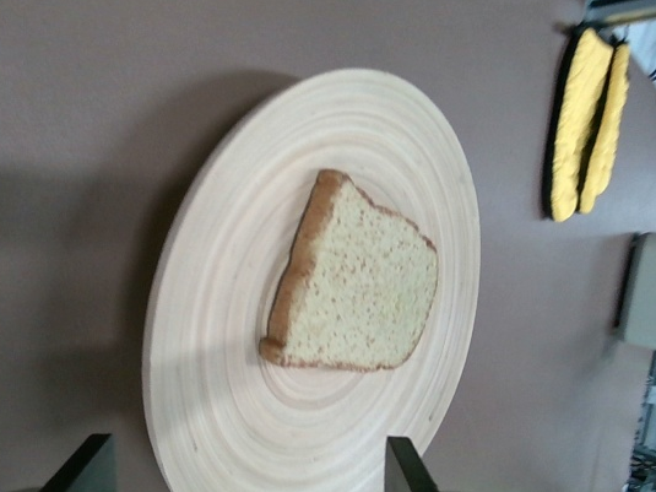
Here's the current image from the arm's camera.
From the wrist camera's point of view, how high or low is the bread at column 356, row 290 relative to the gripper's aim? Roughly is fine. Looks like 5 cm up.
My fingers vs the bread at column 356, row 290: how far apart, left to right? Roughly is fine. 6 cm to the right.
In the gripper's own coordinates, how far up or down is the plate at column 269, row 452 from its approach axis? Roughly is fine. Go 5 cm down.
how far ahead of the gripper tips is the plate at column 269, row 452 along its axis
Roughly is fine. The plate at column 269, row 452: 13 cm.
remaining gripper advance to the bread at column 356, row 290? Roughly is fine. About 15 cm.
